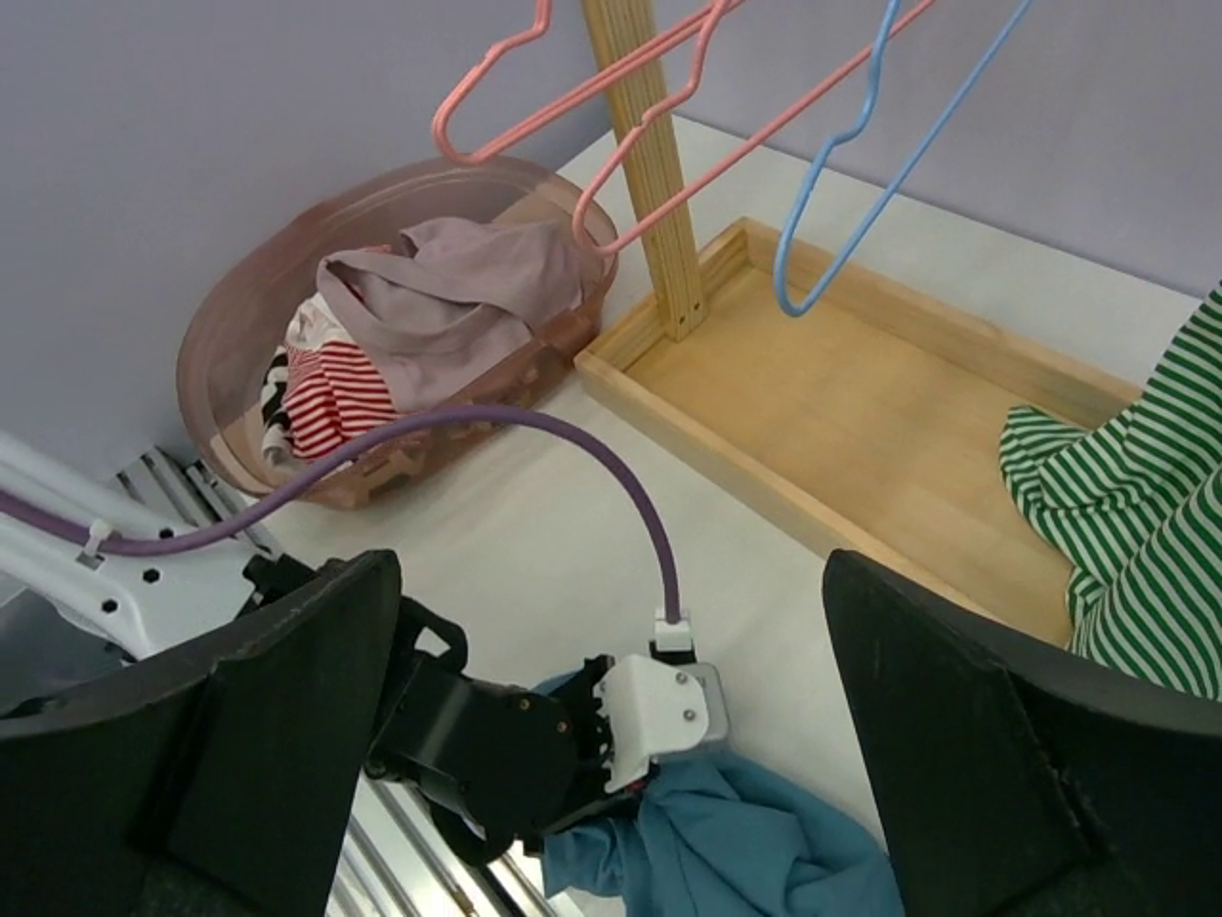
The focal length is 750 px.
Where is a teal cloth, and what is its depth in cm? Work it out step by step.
Position in the image: (722, 841)
Edge pixels: (562, 834), (867, 834)
Apparent size = 867 - 562 = 305 px
Real size ~ 18.7 cm
Distance = focal length * real size / apparent size = 750 * 18.7 / 305 = 46.0 cm
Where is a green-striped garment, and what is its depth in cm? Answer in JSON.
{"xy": [1127, 495], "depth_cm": 50.5}
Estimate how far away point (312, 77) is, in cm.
73.7
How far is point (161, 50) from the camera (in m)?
0.641
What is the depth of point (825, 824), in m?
0.461
